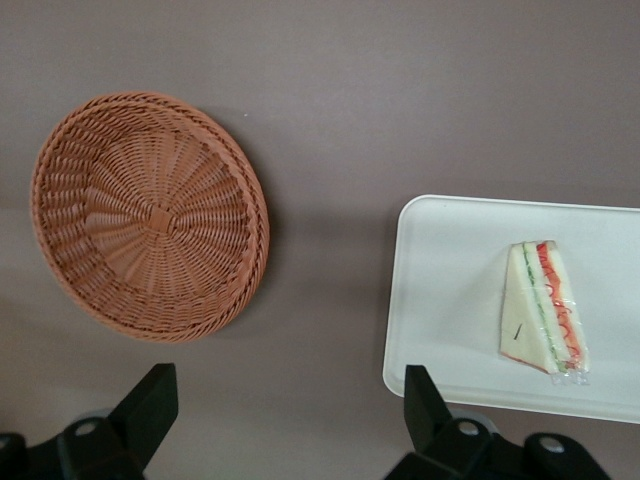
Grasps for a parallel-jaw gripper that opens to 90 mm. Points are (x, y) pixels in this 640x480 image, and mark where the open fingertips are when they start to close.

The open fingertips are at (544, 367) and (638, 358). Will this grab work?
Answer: No

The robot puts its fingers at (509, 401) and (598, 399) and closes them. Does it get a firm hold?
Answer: No

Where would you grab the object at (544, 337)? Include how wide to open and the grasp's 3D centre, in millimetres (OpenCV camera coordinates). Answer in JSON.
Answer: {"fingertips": [[507, 361], [598, 355]], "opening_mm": 88, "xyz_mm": [239, 118, 401]}

